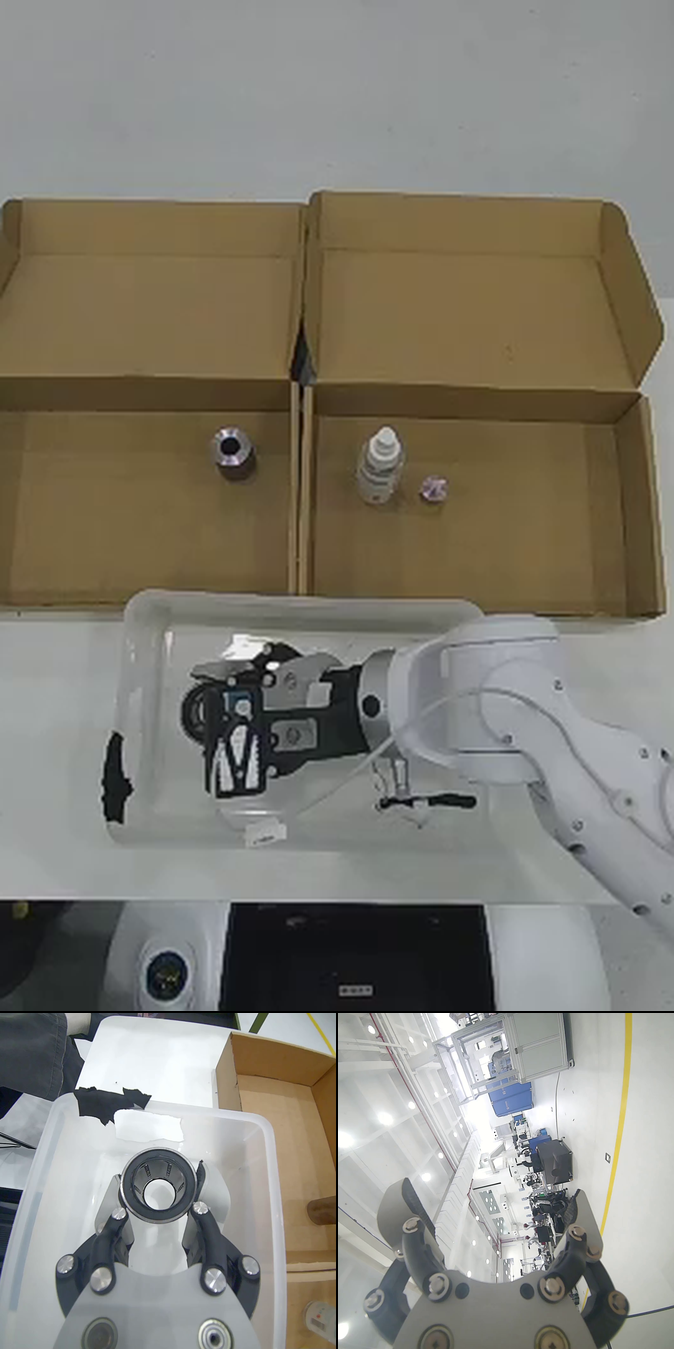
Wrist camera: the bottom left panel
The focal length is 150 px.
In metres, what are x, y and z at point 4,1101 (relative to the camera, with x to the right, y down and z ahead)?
(-0.458, -0.222, 0.377)

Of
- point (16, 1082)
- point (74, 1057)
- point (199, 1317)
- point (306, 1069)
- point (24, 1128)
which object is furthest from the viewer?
point (24, 1128)

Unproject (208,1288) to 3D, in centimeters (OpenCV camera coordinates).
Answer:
(1.5, 3.9, 5.6)

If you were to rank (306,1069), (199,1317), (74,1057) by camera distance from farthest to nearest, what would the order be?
(74,1057) → (306,1069) → (199,1317)

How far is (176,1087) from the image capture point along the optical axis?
0.263 m

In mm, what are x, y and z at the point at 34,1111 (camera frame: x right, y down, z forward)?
(-783, -405, 827)

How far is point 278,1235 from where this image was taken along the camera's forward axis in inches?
4.44

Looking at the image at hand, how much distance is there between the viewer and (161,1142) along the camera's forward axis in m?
0.186

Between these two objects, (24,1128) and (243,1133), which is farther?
(24,1128)

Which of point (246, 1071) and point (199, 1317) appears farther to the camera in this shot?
point (246, 1071)

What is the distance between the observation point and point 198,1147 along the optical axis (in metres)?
0.191

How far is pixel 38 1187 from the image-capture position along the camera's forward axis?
0.117 m

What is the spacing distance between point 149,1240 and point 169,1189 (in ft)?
0.234

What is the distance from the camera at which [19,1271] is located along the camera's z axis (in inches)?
4.20

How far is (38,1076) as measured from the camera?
1.018 ft

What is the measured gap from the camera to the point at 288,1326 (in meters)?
0.180

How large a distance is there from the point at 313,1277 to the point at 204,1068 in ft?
1.137

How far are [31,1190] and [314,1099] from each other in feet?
1.513

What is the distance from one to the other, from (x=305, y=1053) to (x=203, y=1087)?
0.589 feet

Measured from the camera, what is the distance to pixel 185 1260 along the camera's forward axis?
0.641ft

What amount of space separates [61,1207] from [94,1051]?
300mm

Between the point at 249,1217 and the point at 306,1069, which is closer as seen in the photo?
the point at 249,1217

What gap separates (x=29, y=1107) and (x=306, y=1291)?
1331 millimetres
